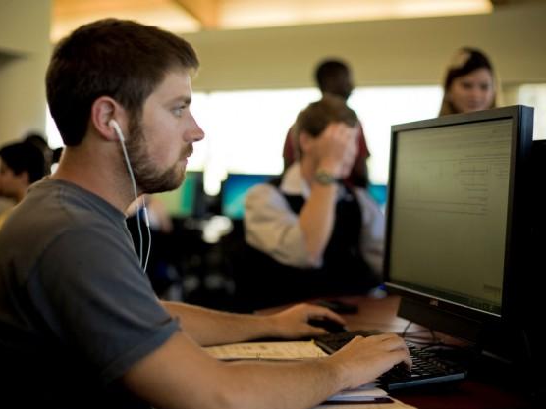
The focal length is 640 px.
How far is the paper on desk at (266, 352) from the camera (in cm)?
123.6
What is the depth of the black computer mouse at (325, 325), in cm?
146.9
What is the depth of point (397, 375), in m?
1.058
